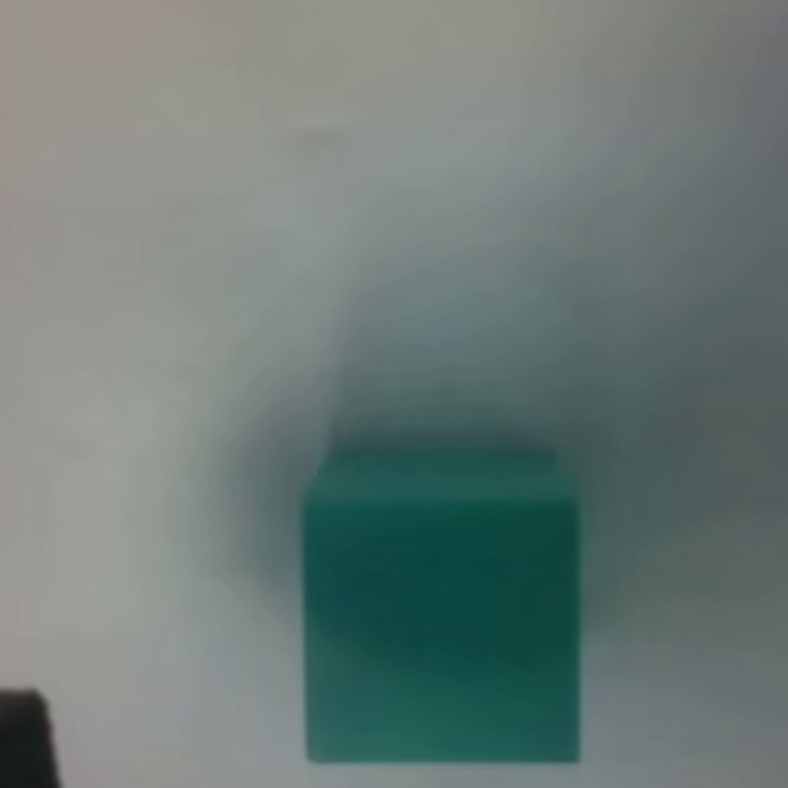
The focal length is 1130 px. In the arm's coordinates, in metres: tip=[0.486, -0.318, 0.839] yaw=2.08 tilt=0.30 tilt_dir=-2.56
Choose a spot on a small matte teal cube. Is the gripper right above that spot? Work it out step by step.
Small matte teal cube: pixel (441, 616)
Going straight down, the gripper lands at: (456, 649)
Gap right in the image ≈ -0.002 m
Gap up in the image ≈ 0.005 m
Image right, in the arm's axes = (cos(yaw), sin(yaw)) = (cos(2.08), sin(2.08)) = (-0.487, 0.873)
Image up, in the arm's axes = (-sin(yaw), cos(yaw)) = (-0.873, -0.487)
Move = gap right × image right + gap up × image up = -0.002 × (-0.487, 0.873) + 0.005 × (-0.873, -0.487) = (-0.003, -0.004) m
New position = tip + move = (0.486, -0.318) + (-0.003, -0.004) = (0.483, -0.322) m
Distance to move = √((-0.003)² + (-0.004)²) = 0.005 m
Lined up (within 0.02 m)? 0.005 < 0.02, so yes
